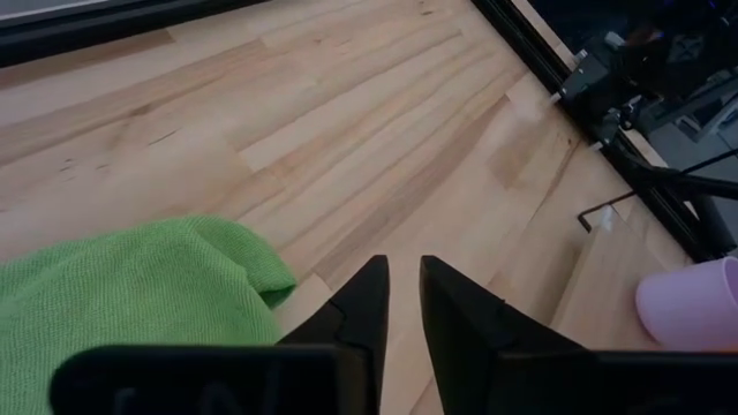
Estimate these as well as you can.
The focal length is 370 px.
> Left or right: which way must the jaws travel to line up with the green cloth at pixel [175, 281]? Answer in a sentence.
In this image, the green cloth at pixel [175, 281] sits on the gripper's left.
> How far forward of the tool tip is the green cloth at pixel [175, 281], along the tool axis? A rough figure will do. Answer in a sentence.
The forward distance from the fingertips along the gripper's axis to the green cloth at pixel [175, 281] is 4 inches.
